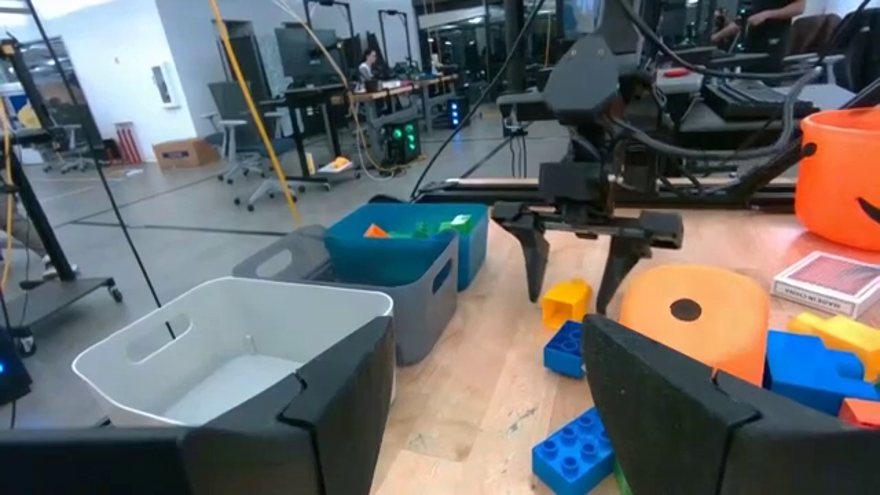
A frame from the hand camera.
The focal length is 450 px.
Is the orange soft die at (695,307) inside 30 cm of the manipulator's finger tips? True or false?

True

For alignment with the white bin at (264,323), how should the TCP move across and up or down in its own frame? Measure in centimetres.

left: 17.5, down: 14.5

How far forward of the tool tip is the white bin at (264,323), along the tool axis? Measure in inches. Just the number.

10.3

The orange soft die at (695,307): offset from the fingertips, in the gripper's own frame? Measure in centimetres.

right: 14.3, down: 6.9, forward: 14.7

